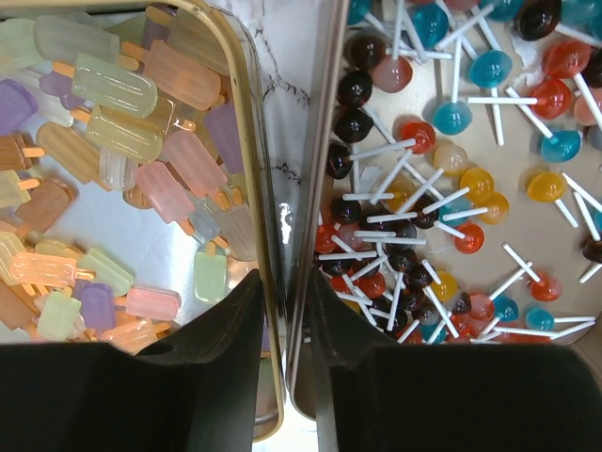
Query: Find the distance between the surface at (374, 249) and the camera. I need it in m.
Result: 0.177 meters
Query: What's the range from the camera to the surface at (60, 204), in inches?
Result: 6.3 inches
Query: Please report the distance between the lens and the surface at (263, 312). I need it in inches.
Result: 4.5 inches
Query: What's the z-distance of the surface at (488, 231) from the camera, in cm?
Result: 18.4 centimeters
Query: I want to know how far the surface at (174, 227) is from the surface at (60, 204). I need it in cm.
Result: 5.0 centimeters
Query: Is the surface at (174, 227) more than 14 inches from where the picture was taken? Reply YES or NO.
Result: NO
